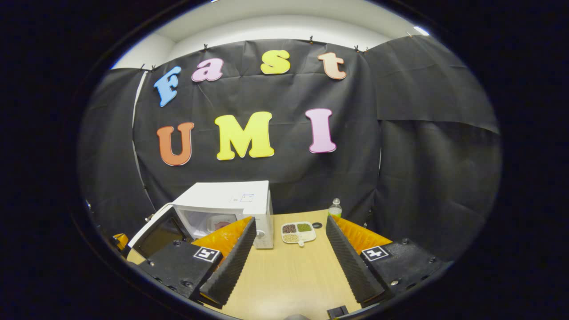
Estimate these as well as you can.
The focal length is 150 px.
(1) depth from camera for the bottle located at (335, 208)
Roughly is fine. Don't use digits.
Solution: Five hundred fifty-three millimetres.
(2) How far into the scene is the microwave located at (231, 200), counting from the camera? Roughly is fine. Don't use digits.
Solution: Five hundred thirteen millimetres.
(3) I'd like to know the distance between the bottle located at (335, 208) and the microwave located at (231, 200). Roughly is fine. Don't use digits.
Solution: Four hundred thirty-one millimetres.
